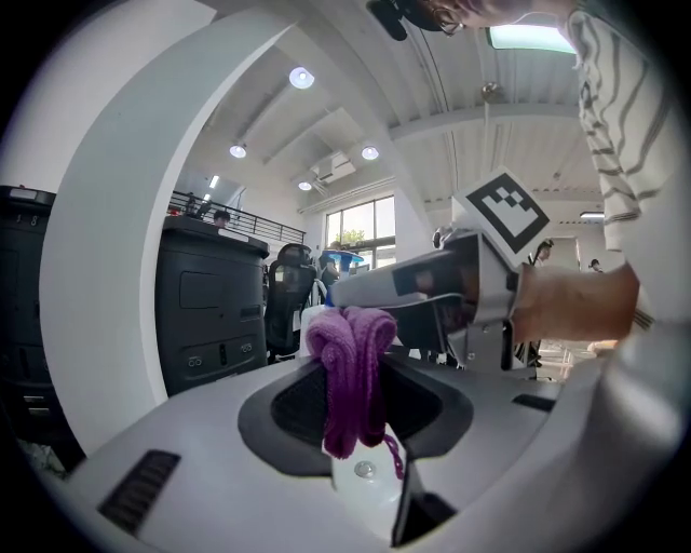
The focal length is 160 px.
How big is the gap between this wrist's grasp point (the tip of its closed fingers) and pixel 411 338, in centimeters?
7.6

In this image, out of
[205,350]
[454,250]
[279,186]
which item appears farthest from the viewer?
[279,186]

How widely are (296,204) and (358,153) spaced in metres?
3.258

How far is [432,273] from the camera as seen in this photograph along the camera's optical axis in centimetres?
10.8

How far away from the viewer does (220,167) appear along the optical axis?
3.799 m

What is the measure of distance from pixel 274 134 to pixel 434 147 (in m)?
4.674

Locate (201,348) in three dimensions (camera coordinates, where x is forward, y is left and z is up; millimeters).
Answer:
(429, 511, -253)

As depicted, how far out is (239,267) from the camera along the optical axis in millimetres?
600

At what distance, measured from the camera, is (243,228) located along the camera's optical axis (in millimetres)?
4795

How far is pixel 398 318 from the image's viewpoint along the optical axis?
0.514ft

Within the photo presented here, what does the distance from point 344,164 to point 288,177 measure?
241.2 centimetres

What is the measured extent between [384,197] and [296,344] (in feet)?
18.156

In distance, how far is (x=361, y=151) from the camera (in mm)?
4372

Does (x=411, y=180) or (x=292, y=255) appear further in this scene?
(x=411, y=180)

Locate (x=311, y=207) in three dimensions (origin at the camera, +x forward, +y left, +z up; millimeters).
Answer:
(6223, 1472, 2742)

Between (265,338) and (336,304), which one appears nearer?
(336,304)

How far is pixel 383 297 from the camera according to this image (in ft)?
0.385

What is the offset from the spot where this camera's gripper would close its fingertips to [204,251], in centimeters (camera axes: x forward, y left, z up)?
(35.0, 50.8, 14.0)

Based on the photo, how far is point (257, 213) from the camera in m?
5.136

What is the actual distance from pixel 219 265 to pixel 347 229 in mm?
5935

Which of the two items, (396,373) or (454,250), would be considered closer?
(396,373)

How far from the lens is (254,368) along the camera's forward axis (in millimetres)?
633

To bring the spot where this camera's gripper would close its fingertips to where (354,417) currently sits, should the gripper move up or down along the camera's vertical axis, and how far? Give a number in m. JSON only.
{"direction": "down", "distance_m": 0.030}

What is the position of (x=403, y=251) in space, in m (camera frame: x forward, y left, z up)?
(4.829, -1.685, 0.760)

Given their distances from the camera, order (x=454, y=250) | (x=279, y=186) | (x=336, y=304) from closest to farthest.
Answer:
(x=454, y=250)
(x=336, y=304)
(x=279, y=186)

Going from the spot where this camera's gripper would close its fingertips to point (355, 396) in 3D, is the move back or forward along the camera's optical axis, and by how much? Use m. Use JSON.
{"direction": "back", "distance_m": 0.029}

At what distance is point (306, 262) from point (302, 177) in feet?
18.408
